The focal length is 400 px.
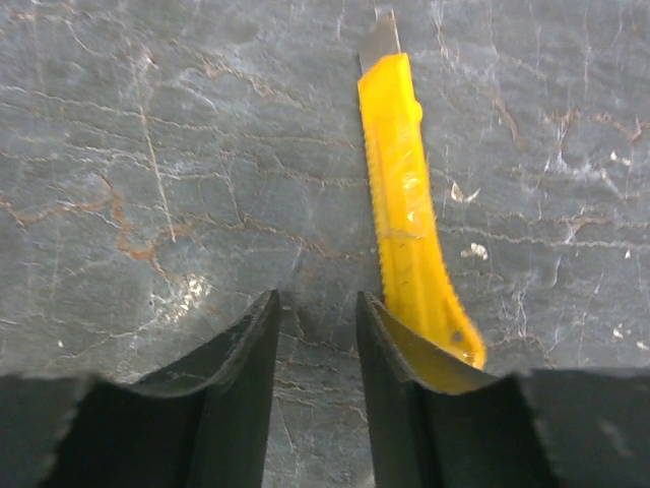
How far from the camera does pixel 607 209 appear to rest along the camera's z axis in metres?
0.166

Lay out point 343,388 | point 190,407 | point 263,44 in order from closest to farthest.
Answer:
1. point 190,407
2. point 343,388
3. point 263,44

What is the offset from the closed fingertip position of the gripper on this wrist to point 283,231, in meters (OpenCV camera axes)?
(-0.014, -0.026, 0.011)

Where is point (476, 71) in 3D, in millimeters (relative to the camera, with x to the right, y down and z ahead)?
(68, -77, 174)

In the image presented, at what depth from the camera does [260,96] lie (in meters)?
0.169

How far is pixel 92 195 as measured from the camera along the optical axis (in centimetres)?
15.9

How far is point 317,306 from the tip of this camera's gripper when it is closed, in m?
0.007

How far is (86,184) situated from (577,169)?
205mm

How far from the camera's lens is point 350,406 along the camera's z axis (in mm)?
150

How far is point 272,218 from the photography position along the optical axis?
0.527 ft

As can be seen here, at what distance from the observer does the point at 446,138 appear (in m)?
0.169

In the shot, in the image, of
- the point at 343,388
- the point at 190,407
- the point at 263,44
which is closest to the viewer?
the point at 190,407

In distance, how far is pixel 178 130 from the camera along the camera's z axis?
0.165 metres

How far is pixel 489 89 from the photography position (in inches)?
6.82

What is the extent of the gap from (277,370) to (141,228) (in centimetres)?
7.8

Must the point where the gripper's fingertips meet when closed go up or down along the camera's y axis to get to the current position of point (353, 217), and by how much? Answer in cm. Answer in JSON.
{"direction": "up", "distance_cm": 3.2}

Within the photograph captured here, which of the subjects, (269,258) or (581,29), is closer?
(269,258)

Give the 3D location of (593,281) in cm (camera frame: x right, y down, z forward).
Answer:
(11.1, 1.5, 16.1)

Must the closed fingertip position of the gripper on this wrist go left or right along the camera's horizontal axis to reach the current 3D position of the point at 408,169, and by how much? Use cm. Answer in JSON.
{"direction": "right", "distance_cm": 3.4}

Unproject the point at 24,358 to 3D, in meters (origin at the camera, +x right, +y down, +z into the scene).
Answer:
(-0.113, 0.043, 0.149)

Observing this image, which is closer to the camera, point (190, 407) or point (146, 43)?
point (190, 407)

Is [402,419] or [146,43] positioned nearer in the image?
[402,419]

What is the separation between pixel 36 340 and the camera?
0.491ft

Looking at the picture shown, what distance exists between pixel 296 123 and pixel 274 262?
2.34 inches

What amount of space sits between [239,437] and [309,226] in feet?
0.302

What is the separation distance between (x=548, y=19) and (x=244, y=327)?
19.1 centimetres

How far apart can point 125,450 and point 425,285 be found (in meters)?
0.117
